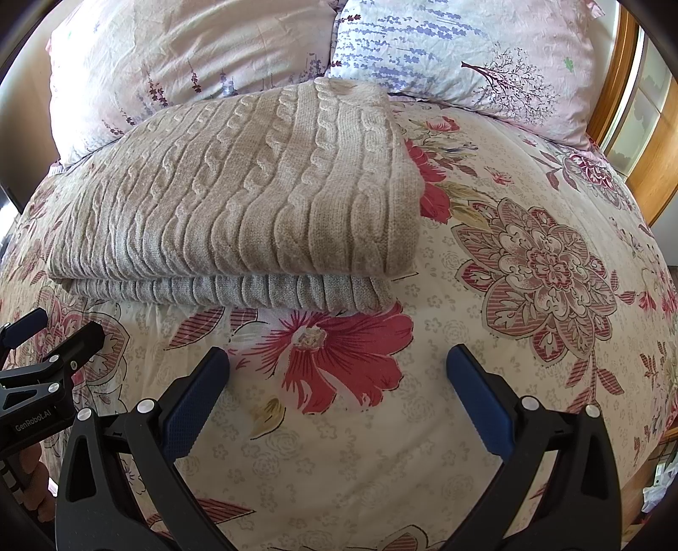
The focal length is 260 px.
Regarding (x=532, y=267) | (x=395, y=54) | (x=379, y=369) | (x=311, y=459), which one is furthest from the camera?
(x=395, y=54)

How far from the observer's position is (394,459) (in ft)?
0.271

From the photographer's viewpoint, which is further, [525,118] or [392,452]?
[525,118]

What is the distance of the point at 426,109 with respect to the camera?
23.5 centimetres

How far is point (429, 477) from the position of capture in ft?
0.251

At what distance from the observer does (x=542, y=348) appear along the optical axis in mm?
104

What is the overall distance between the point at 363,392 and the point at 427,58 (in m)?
0.307

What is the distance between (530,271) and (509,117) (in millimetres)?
233

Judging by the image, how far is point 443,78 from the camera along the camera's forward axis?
0.207 metres

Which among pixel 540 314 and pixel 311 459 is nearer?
pixel 311 459

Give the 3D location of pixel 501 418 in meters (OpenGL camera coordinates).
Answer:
(0.047, -0.041, -0.056)

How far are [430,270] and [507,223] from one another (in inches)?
2.93

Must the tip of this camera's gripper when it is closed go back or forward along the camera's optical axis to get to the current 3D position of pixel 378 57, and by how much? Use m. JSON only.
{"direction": "forward", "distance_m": 0.079}

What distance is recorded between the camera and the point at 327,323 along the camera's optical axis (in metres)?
0.115

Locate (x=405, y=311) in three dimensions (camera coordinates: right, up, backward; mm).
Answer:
(31, -17, -117)

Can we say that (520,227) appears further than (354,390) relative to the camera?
Yes

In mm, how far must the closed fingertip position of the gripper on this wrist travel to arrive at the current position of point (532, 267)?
126

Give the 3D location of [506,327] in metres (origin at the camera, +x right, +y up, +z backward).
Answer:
(0.085, -0.027, -0.111)

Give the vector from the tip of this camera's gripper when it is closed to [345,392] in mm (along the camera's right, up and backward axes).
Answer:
(2, -11, 31)

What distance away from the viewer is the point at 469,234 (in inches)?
5.55

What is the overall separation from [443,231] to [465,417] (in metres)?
0.101

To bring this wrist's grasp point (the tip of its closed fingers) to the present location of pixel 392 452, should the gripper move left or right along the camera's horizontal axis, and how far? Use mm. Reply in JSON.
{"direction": "right", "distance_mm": 20}

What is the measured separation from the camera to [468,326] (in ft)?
0.368

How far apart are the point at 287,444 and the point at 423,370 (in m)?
0.065

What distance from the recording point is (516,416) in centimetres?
5.2

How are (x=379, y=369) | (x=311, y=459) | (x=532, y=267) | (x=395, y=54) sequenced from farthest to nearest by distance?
1. (x=395, y=54)
2. (x=532, y=267)
3. (x=379, y=369)
4. (x=311, y=459)

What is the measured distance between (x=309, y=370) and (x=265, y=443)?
3.7cm
